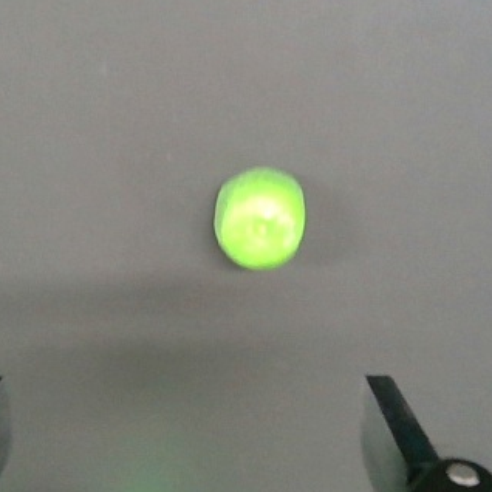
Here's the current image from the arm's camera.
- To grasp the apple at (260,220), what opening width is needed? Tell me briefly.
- Looks like 2.6 in.
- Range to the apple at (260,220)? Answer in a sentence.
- I'd say 16.6 in.
